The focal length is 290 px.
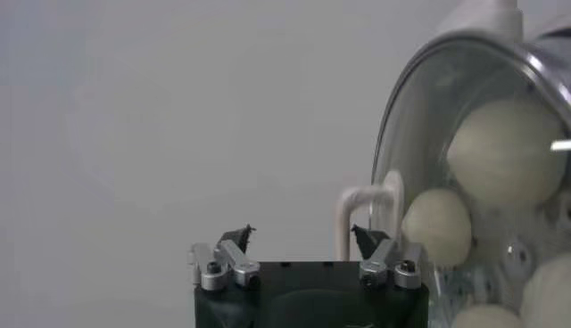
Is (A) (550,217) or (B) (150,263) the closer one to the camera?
(A) (550,217)

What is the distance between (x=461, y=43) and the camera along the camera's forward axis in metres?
0.187

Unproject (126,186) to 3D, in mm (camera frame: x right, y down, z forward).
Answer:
(-284, 38, 516)

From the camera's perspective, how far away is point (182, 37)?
0.502 meters

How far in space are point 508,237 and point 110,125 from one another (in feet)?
1.890

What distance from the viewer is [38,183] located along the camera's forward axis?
521 mm

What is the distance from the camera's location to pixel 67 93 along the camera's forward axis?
0.513m

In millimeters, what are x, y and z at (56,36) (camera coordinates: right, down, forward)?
(-402, -225, 507)

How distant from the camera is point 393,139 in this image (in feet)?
0.962

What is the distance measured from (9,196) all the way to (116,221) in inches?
7.79

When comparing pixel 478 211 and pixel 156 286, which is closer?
pixel 478 211

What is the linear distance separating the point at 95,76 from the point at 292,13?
35.9cm

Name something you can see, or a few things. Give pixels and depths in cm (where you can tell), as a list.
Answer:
- handle [363,193]
- cover [465,81]: 21.6 cm

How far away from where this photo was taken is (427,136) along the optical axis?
0.282m

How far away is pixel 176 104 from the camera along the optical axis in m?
0.507

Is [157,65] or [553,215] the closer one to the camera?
[553,215]

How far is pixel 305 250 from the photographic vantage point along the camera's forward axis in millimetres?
520

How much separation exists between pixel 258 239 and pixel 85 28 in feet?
1.558
